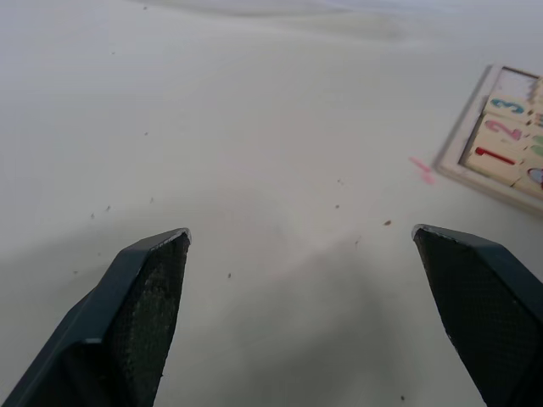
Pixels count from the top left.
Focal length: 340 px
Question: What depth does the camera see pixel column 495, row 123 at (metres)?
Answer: 0.218 m

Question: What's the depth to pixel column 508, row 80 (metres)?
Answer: 0.277 m

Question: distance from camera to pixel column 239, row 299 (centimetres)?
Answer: 11.7 cm

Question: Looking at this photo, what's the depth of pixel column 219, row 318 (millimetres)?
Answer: 110 mm

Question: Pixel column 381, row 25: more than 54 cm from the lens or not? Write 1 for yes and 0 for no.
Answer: 0

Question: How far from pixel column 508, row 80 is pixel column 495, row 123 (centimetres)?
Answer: 9.2 cm

